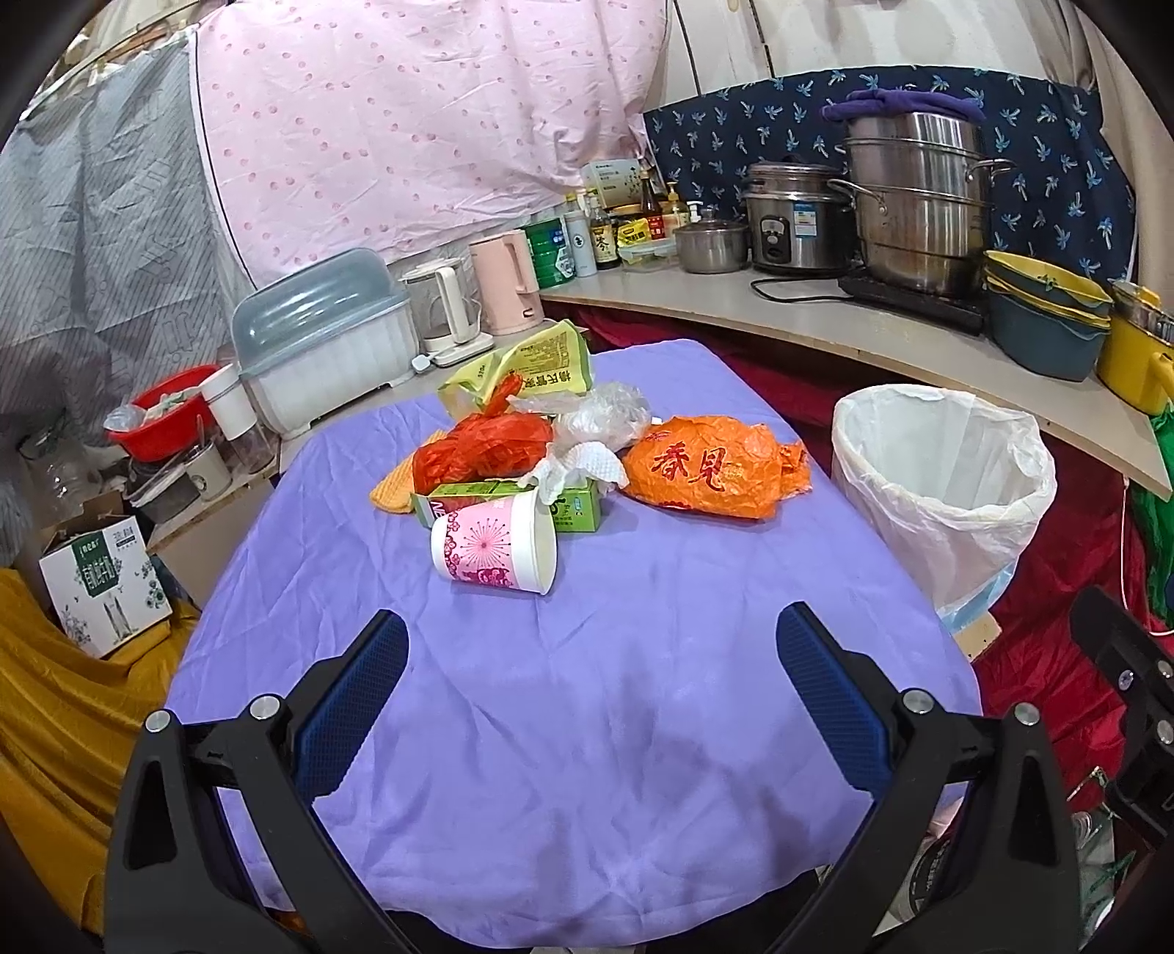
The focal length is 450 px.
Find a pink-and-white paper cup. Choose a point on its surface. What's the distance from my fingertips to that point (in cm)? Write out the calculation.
Where the fingertips would meet: pixel (588, 594), depth ≈ 13.1 cm
Pink-and-white paper cup: pixel (499, 541), depth ≈ 31.1 cm
Ahead = object depth - fingertip depth = 31.1 - 13.1 = 18.0 cm
Right of the fingertips ≈ -6.3 cm
Down from the fingertips ≈ 1.1 cm
Total distance = √(ahead² + right² + down²) = √(18.0² + (-6.3)² + 1.1²) = 19.1 cm
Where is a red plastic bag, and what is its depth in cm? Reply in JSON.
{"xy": [495, 442], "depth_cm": 34.8}
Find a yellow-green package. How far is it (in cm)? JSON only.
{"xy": [552, 359], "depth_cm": 45.9}
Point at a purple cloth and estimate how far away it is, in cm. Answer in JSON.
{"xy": [601, 759], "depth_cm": 21.6}
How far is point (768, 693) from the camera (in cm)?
23.0
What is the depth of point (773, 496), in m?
0.327
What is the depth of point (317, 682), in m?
0.072
